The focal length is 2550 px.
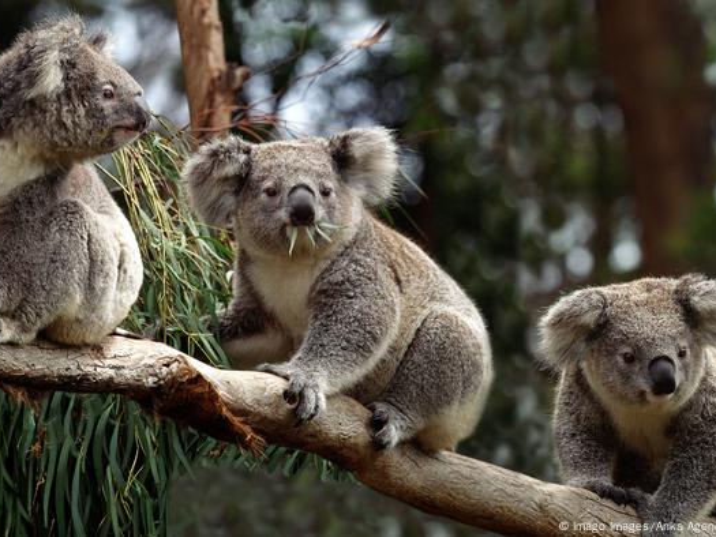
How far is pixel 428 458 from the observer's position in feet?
33.2

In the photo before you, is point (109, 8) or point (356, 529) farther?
point (109, 8)

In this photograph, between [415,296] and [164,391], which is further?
[415,296]

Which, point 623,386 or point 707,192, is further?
point 707,192

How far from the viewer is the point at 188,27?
47.6ft

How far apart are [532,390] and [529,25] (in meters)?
6.37

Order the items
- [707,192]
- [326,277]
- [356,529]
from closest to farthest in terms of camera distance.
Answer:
[326,277], [356,529], [707,192]

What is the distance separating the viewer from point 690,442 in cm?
1054

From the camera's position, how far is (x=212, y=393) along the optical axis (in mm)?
8440

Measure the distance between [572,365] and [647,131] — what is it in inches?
557

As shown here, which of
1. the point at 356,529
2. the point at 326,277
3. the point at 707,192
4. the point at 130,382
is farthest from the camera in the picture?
the point at 707,192

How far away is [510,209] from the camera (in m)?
22.3

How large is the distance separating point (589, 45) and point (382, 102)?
6.49 m

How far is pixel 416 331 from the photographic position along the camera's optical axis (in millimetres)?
10363

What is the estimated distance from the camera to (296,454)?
38.6 ft

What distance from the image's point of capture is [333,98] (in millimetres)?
20796

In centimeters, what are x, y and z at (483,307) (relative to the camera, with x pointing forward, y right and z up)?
(2100, 103, -32)

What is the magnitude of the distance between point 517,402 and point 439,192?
6.45 feet

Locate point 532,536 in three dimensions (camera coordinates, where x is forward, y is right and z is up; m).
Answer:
(10.12, 0.69, -1.06)

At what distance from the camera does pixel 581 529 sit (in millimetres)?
10027

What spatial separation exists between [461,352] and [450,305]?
509 millimetres

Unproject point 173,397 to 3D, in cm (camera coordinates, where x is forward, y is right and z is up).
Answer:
(840, -61, -42)

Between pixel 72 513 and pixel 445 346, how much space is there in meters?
1.65
